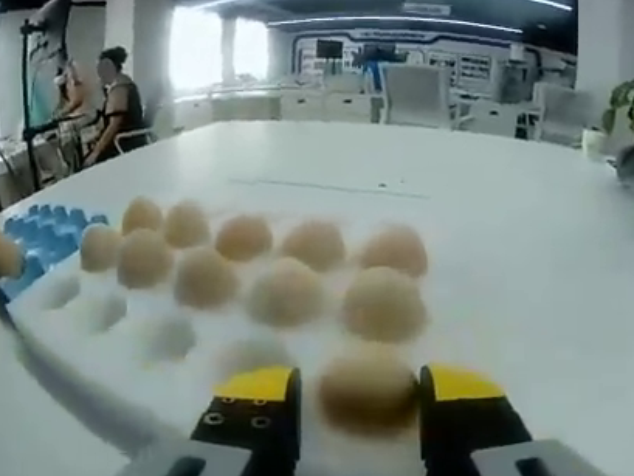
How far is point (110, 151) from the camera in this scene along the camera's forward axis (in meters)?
1.726

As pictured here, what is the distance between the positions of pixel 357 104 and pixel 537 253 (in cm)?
242.0

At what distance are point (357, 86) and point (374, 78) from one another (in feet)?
0.618

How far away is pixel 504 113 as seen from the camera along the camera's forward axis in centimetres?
200.5

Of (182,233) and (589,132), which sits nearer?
(182,233)

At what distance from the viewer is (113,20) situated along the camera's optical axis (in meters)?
2.992

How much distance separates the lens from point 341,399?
0.372 feet

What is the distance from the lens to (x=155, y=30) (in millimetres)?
3352

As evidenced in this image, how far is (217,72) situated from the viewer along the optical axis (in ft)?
16.608

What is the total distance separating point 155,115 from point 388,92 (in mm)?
1545

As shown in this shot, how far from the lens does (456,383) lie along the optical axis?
3.57 inches

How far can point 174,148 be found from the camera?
73.7 centimetres

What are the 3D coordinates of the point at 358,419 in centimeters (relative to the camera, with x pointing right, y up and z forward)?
(1.4, -6.9, 10.9)

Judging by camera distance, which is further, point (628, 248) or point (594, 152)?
point (594, 152)

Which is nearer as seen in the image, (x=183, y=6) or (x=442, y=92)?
(x=442, y=92)

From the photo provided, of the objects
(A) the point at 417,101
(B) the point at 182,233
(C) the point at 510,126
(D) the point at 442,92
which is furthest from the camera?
(C) the point at 510,126

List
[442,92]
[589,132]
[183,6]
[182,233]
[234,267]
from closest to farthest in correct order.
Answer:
[234,267], [182,233], [589,132], [442,92], [183,6]

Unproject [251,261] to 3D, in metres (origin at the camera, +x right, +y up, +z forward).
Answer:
(-0.042, -0.015, 0.207)

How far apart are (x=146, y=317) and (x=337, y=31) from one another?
695.8cm

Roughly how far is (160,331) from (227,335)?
3.9 centimetres

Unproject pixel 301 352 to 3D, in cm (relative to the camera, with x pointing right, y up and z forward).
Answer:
(-0.8, -5.2, 14.1)

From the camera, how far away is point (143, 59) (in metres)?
3.349

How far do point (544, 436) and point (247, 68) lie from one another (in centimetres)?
629.0
